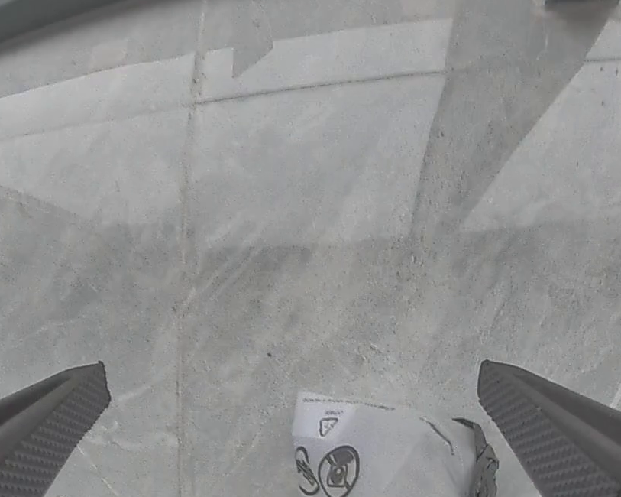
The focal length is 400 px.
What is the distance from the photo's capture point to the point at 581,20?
0.415 metres

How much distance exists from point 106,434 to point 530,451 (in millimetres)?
534

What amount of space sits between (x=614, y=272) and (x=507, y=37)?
0.314m

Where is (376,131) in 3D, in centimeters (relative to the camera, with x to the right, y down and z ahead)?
(8.1, -13.7, 45.1)

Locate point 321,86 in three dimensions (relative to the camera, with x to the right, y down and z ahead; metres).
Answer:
(0.016, -0.204, 0.472)

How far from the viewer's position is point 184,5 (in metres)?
0.537

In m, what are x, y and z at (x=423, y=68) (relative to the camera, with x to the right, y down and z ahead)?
(0.145, -0.220, 0.450)

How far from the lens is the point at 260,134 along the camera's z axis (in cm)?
47.9

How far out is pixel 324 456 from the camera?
325 mm

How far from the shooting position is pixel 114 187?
0.511 metres

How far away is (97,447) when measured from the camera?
1.521 feet

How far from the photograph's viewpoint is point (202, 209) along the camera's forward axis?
48.0cm

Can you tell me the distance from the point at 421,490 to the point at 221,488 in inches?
10.44

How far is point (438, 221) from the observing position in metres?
0.425

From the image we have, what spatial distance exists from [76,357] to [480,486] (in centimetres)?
49.0

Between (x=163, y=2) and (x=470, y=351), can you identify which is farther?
(x=163, y=2)

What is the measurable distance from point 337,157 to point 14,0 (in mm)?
678

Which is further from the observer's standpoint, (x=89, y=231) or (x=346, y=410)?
(x=89, y=231)

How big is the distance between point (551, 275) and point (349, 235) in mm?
226

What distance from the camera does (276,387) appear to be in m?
0.434
